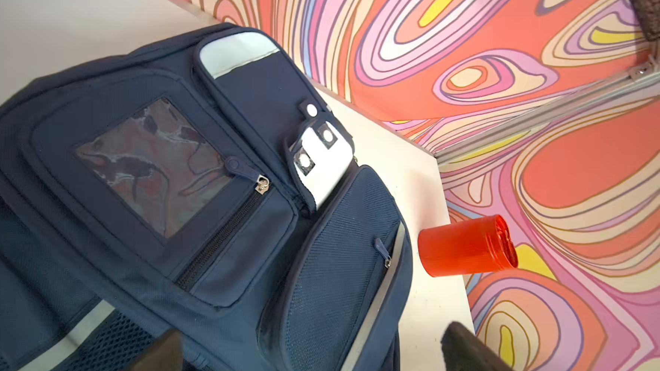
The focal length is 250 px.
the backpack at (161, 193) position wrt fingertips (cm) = left 10.1, up 1.3, forward 10.0
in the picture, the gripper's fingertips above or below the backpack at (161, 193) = below
